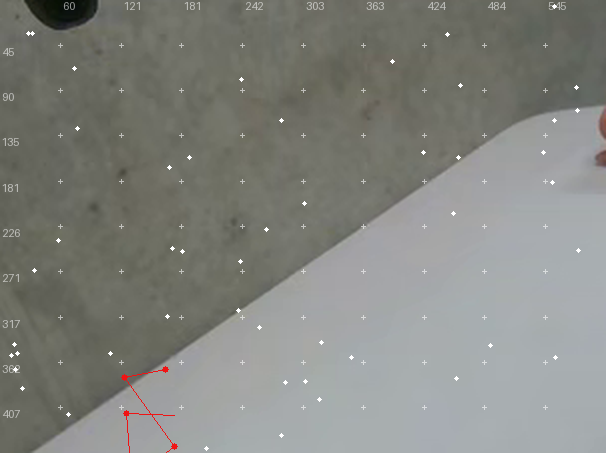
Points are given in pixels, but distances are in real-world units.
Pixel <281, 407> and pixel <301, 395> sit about 16 mm from each other.
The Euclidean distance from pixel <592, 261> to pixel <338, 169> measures 349 mm.
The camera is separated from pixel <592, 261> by 538 mm.
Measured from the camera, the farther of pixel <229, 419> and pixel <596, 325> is pixel <229, 419>.
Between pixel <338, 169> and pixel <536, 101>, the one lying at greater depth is pixel <536, 101>.
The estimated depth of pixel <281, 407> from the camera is 539 mm.
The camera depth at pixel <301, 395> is 541 mm.
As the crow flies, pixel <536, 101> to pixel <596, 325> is 611 mm.
